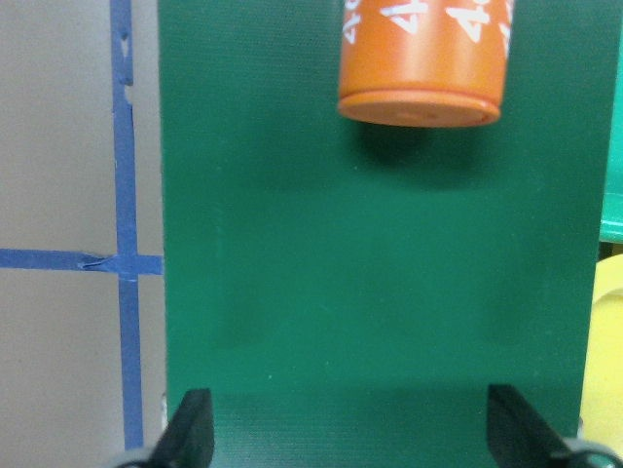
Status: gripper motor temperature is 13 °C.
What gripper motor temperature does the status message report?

13 °C

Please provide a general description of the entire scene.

An orange cylindrical object with white markings is visible at the top of the view, above a flat green surface. To the left is a pale surface marked with crossing strips of blue tape, and parts of a green item and a yellow item appear along the right edge. Two dark gripper fingers are visible at the bottom.

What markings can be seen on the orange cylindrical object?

The orange object bears white markings that resemble the numeral 4.

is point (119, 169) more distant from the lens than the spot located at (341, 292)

Yes.

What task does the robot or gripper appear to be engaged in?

The open gripper appears to be positioned to pick up or move an object on the green surface.

